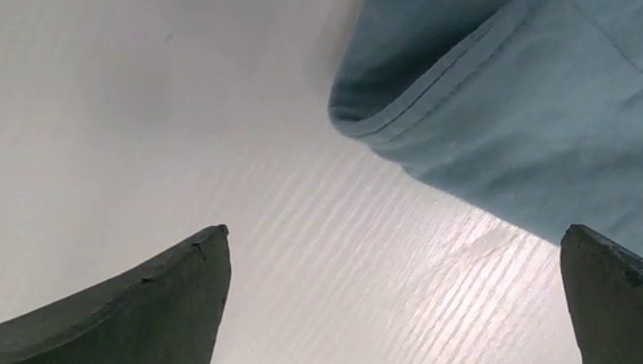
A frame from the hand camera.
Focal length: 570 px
**How far does the spot at pixel column 431, row 80 lie from the point of view of this shot? Give it in centimeters. Return JSON.**
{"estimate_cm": 16.6}

**the depth at the spot at pixel column 462, row 300? Give it in centimeters. Return JSON.**
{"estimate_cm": 20.0}

**Find the distance between the spot at pixel column 173, row 318 and the camera. Give it in centimeters. Return JSON.**
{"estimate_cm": 11.7}

**Who's farther from the camera here, the spot at pixel column 41, row 206 or the spot at pixel column 566, row 81? Return JSON.**
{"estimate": "spot at pixel column 41, row 206"}

**How far back from the lens is the spot at pixel column 518, row 197? Give it in centimeters. Return JSON.**
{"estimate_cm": 18.2}

**How far does the camera sit from the spot at pixel column 32, row 165? Give it in centimeters. Return JSON.**
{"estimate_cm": 19.6}

**How far from the spot at pixel column 462, row 300 is the spot at pixel column 518, row 197? Give it in centimeters. Return JSON.**
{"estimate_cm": 4.4}

